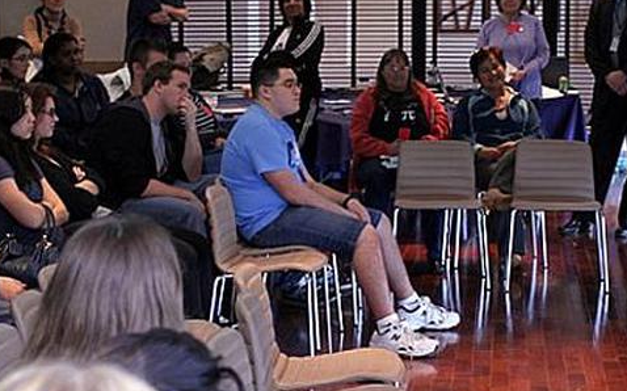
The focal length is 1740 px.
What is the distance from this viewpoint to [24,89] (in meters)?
7.59

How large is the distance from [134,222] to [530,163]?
633cm

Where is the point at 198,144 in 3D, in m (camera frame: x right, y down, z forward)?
(-0.61, -0.27, 9.25)

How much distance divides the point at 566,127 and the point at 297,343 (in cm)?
442

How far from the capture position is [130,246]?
3.67 meters

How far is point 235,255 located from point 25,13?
1106 cm

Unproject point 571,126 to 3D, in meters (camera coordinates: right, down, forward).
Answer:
(1.80, -0.48, 12.22)

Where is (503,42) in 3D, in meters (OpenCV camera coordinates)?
(1.32, -1.07, 12.19)

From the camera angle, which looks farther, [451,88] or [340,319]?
[451,88]

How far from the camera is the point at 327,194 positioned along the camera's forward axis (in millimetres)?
8447

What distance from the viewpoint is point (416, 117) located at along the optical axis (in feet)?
33.7

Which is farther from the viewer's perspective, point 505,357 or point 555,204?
point 555,204

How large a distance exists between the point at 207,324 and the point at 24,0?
1401cm

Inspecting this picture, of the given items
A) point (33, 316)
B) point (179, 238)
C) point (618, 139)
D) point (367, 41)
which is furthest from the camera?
point (367, 41)

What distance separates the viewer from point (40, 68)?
1119cm

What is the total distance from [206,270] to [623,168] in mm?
8268

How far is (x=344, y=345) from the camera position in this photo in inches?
331

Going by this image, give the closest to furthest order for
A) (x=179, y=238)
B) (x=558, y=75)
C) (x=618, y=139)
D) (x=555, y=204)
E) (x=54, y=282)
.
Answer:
(x=54, y=282) < (x=179, y=238) < (x=555, y=204) < (x=618, y=139) < (x=558, y=75)

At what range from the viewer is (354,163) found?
1037 cm

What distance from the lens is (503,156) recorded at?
10.3 m

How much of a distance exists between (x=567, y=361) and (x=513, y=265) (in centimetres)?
251

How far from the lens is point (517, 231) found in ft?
34.3

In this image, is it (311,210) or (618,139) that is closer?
(311,210)
